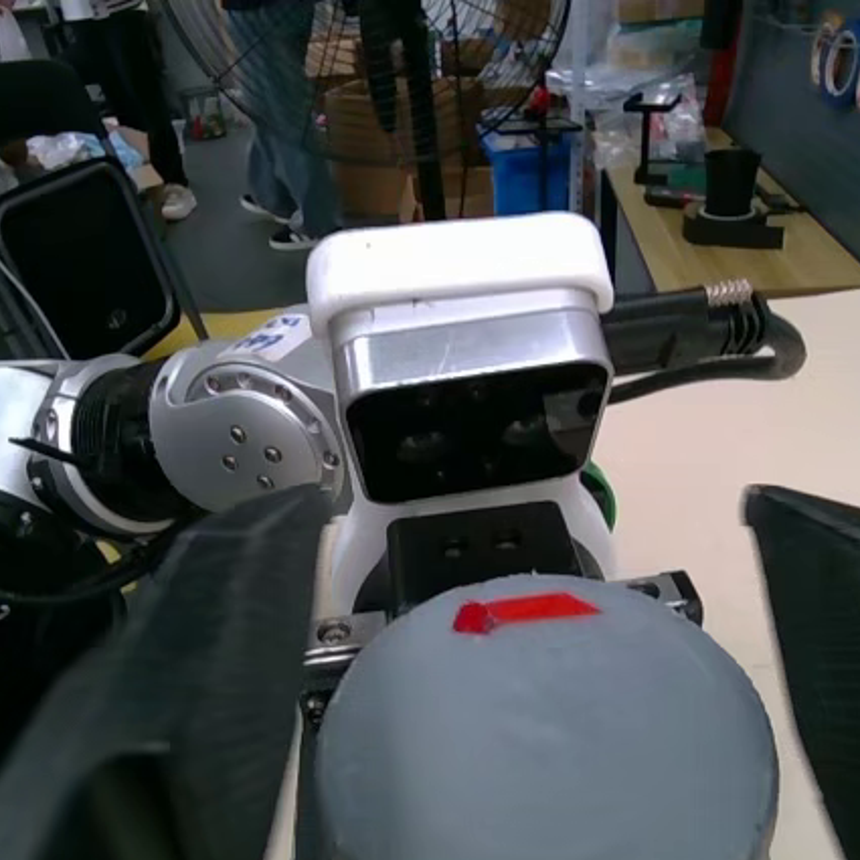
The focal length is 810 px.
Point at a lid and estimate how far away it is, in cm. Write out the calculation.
Position in the image: (545, 771)
Endpoints: (316, 772), (778, 772)
Apparent size = 778 − 316 = 462 px
Actual size ≈ 4.6 cm
Depth = focal length × actual size ÷ apparent size = 810 × 4.6 ÷ 462 = 8.1 cm
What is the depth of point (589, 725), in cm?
8.0
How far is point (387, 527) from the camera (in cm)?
14.3
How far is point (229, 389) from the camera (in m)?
0.235
